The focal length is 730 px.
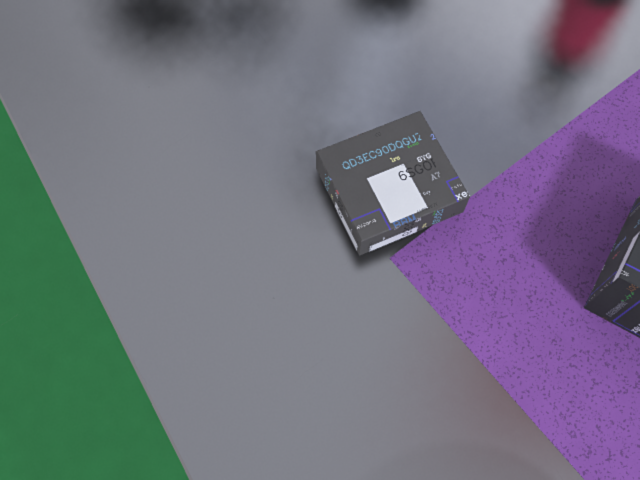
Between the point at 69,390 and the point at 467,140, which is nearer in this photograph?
the point at 467,140

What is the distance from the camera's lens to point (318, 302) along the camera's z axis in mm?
501

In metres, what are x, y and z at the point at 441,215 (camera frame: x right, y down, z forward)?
(0.085, -0.017, 0.511)

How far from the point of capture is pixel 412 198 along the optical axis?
1.641 feet

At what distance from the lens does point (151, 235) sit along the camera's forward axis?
0.52 metres

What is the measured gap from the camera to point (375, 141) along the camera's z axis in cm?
51.7

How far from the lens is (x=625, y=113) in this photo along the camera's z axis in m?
0.56

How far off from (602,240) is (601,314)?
5.7 cm

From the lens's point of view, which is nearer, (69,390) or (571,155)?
(571,155)

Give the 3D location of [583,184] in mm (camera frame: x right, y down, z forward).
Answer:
(192, -40, 535)

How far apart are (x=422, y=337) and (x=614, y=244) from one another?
0.15 metres

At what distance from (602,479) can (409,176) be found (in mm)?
230

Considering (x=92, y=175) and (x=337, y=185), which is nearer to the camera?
(x=337, y=185)

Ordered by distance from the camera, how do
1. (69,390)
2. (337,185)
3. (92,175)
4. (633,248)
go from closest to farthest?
(633,248)
(337,185)
(92,175)
(69,390)

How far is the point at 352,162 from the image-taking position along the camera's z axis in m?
0.51

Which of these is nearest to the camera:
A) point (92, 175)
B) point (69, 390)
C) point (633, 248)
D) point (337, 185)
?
point (633, 248)

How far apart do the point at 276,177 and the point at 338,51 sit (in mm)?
121

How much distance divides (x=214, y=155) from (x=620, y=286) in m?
0.29

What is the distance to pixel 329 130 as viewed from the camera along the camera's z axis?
1.812 ft

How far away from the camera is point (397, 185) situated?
50.4 cm

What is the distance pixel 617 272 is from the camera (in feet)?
1.48

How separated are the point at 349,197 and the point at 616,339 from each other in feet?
0.66

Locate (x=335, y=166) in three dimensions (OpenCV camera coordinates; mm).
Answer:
(11, -51, 510)
